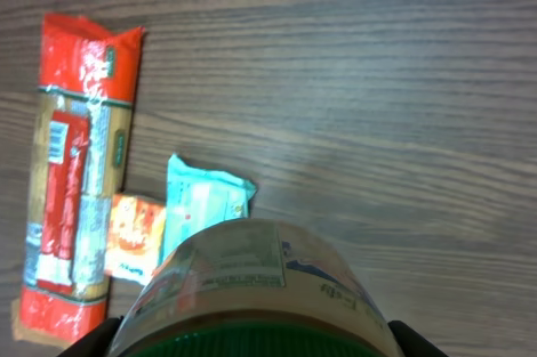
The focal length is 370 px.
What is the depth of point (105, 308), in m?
0.36
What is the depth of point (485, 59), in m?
0.29
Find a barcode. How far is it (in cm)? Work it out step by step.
Position in the image: (59, 127)
Edges: (53, 162), (59, 122)
Span in the image = sqrt((59 - 53)^2 + (162 - 122)^2) = 40 px
Physical span: about 3.3 cm
Distance = focal length * physical span / span in the image = 370 * 3.3 / 40 = 30.5 cm
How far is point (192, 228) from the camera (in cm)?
31.6
